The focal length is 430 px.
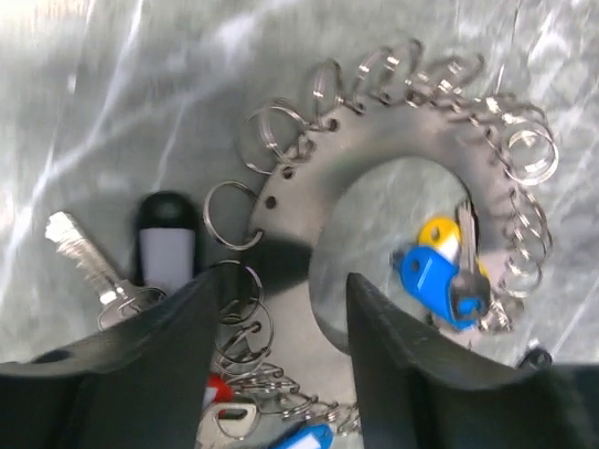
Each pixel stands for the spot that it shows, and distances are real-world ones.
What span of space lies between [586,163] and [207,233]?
0.195m

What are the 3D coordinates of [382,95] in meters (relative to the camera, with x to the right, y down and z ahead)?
(0.030, -0.047, 0.157)

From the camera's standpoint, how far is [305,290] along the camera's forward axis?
0.547ft

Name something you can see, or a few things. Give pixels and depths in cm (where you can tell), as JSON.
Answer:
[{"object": "yellow-headed key", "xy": [438, 232], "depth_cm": 18.5}, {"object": "little split rings", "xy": [525, 149]}, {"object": "blue-headed key", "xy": [434, 279], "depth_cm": 17.7}, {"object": "keyring", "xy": [387, 142]}]

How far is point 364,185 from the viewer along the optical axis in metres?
0.166

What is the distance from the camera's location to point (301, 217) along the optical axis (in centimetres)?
15.9

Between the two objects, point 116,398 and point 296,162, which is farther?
point 296,162

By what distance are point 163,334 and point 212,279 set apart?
0.151 ft

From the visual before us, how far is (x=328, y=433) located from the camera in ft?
0.630

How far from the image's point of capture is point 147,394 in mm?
79

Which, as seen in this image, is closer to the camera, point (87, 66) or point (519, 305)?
point (87, 66)

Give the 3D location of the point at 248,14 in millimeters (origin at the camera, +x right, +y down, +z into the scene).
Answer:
(-15, -63, 129)

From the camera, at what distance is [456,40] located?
16.3 centimetres

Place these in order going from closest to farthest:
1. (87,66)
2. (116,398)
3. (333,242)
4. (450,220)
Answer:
(116,398), (87,66), (333,242), (450,220)

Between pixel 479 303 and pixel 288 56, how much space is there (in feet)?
0.425

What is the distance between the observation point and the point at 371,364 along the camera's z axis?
0.094 m

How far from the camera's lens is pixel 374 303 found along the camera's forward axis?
0.110m

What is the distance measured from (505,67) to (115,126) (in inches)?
5.98
